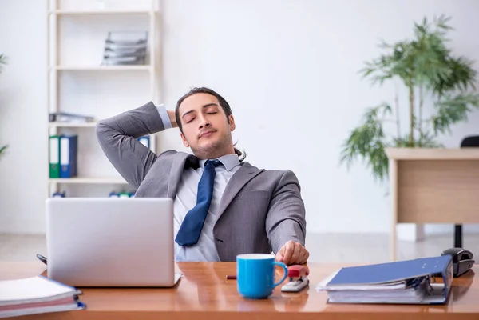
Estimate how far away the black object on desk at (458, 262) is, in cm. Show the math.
Edge pixels: (448, 248), (462, 274)
Physical size ≈ 9.7 cm
Apparent size = √((462 − 448)² + (274 − 248)²) = 30 px
Focal length ≈ 1100 px
Distance from the camera = focal length × physical size / apparent size = 1100 × 9.7 / 30 = 355.7 cm
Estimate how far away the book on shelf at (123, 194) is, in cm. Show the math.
Edge pixels: (108, 194), (134, 194)
Physical size ≈ 17.4 cm
Apparent size = 134 − 108 = 26 px
Distance from the camera = focal length × physical size / apparent size = 1100 × 17.4 / 26 = 736.2 cm
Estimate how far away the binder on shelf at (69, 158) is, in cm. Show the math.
Edge pixels: (68, 135), (68, 177)
Physical size ≈ 28.5 cm
Apparent size = 177 − 135 = 42 px
Distance from the camera = focal length × physical size / apparent size = 1100 × 28.5 / 42 = 746.4 cm
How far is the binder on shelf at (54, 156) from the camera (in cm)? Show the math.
Edge pixels: (54, 135), (54, 178)
Physical size ≈ 28.6 cm
Apparent size = 178 − 135 = 43 px
Distance from the camera = focal length × physical size / apparent size = 1100 × 28.6 / 43 = 731.6 cm
